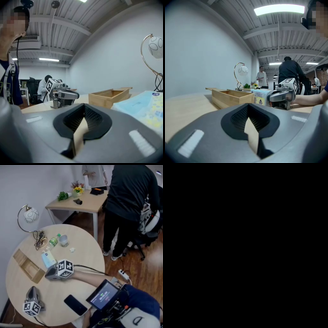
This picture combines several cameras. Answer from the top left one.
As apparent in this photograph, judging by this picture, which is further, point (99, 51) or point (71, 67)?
point (71, 67)

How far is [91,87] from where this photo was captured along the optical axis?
1636mm

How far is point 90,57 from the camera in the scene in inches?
66.23

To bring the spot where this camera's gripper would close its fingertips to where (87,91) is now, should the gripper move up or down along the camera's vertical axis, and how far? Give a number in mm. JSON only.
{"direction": "down", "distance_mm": 330}

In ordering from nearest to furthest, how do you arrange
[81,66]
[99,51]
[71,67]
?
[99,51], [81,66], [71,67]

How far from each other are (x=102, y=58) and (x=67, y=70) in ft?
10.897

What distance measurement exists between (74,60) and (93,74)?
1.968 m

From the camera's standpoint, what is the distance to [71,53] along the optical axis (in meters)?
2.849

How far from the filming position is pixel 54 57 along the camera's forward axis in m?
3.274

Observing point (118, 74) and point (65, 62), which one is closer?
point (118, 74)

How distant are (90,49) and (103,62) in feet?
3.023

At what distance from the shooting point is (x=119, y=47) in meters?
0.792

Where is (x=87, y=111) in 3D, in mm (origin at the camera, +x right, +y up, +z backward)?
(12, -63, -89)

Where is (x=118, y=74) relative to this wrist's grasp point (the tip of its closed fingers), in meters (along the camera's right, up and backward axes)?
(0.811, 0.196, -0.788)

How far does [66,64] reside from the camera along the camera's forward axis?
3.987 meters

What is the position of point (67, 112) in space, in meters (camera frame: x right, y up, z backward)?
(-0.021, -0.048, -0.067)

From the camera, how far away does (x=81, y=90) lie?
2.246 m

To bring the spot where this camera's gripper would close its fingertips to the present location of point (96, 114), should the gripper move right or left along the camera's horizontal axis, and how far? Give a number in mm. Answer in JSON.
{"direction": "right", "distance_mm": 26}

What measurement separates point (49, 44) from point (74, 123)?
3.149m

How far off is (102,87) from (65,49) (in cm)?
303.0

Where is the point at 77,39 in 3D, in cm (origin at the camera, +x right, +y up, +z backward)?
(-23.1, 220.1, -208.0)

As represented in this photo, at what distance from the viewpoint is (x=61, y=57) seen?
340.8 cm

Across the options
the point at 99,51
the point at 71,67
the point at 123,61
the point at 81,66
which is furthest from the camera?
the point at 71,67

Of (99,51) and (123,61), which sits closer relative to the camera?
(123,61)

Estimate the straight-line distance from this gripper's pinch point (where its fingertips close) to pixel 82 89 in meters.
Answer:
2.070

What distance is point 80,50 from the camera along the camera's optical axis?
226.6 centimetres

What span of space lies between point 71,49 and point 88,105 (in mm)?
3416
